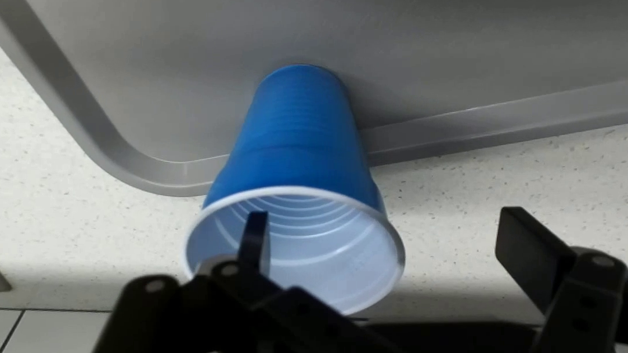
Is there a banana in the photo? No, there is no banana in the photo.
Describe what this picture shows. A blue plastic cup with a white inside lies over the edge of a grey tray on a speckled white counter, with black gripper fingers in the foreground.
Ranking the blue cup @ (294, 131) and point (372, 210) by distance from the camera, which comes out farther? the blue cup @ (294, 131)
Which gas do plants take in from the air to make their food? Carbon dioxide
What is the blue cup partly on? The blue cup is partly on a grey tray.
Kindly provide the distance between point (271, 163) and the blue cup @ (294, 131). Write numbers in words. three centimetres
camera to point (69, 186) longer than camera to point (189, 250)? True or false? true
